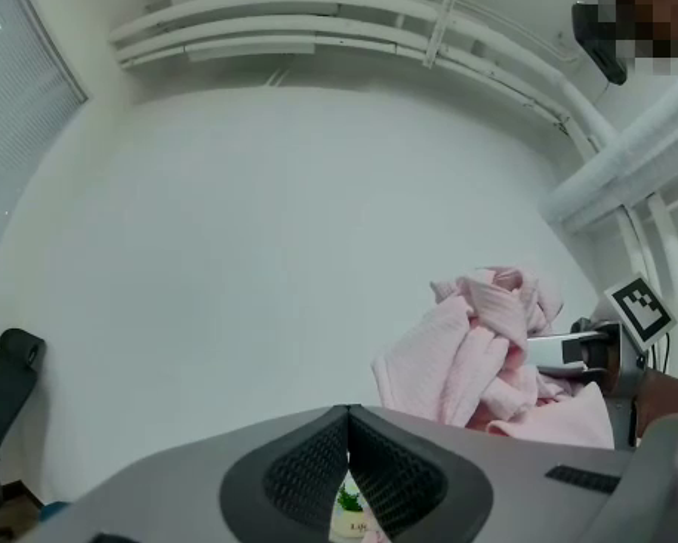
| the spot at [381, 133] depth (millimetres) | 1022 |
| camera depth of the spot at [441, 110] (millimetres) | 1184 |
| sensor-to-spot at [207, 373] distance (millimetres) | 595 |
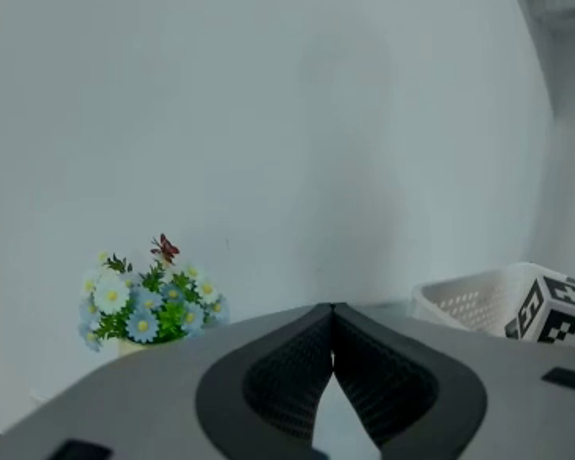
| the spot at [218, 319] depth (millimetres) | 336 |
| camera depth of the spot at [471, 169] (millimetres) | 540 |
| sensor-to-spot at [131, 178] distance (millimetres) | 360 |
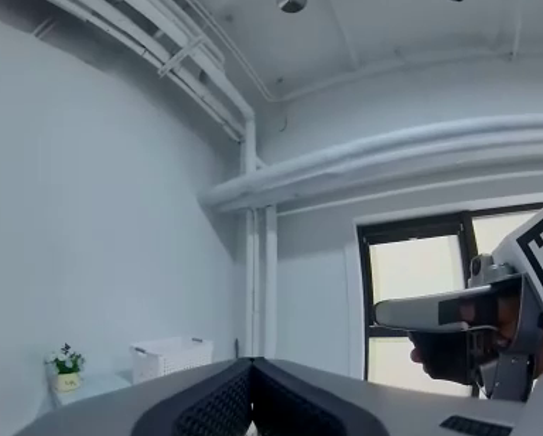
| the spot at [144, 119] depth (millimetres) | 1421 |
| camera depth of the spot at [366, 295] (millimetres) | 1615 |
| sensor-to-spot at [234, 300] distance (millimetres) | 1897 |
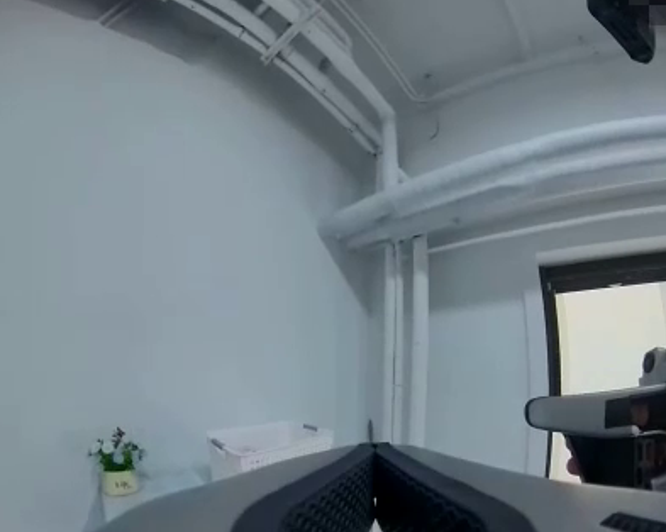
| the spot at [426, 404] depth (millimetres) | 1170 |
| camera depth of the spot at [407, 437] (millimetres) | 1160 |
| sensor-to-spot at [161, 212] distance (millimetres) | 1002 |
